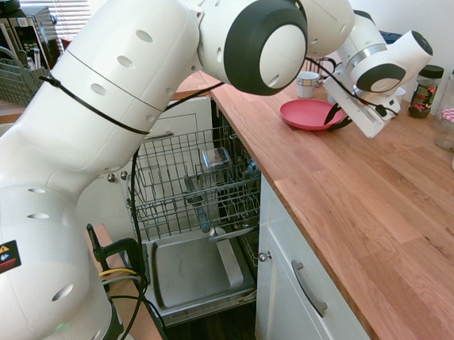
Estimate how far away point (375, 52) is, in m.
0.613
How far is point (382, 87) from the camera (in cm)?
65.0
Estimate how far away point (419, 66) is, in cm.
64.9
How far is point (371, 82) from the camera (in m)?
0.624
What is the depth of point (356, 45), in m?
0.633
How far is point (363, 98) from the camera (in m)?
0.746
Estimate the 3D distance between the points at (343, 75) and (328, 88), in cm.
5.7
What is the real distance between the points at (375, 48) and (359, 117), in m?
0.222
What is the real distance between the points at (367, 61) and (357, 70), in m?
0.026
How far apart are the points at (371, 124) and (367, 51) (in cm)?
22.6
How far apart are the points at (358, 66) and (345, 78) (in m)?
0.161
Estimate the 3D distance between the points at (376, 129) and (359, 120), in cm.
5.0
